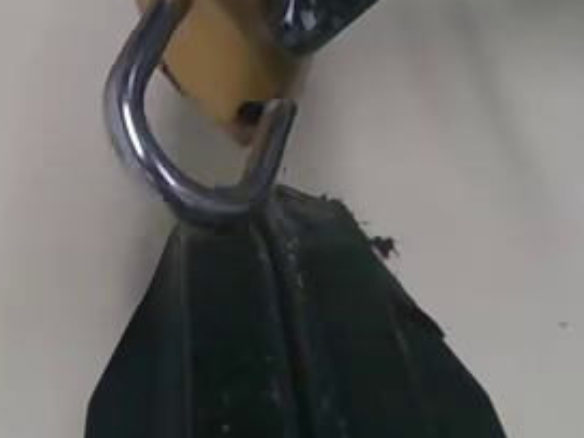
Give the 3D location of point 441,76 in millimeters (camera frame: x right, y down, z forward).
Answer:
(59, -58, 350)

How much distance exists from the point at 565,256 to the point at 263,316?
0.757ft

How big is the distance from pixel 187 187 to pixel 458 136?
25.5cm

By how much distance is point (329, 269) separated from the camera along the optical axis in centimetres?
7.7

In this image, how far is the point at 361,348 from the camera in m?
0.070

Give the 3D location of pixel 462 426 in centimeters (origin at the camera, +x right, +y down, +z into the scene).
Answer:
(1.2, 1.5, 6.7)

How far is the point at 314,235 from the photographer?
0.082 metres

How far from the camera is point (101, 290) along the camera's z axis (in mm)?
281

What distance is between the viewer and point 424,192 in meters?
0.306

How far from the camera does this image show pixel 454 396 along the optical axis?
69 millimetres

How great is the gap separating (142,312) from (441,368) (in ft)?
0.085

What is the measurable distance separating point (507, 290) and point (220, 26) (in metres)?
0.203

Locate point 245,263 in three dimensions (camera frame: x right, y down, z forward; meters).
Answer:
(-0.004, 0.004, 0.077)

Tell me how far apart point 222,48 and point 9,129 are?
273 mm

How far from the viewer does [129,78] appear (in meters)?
0.082

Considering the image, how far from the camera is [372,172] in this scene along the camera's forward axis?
1.030 ft

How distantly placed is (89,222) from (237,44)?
0.727 ft

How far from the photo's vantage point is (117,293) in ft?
0.920
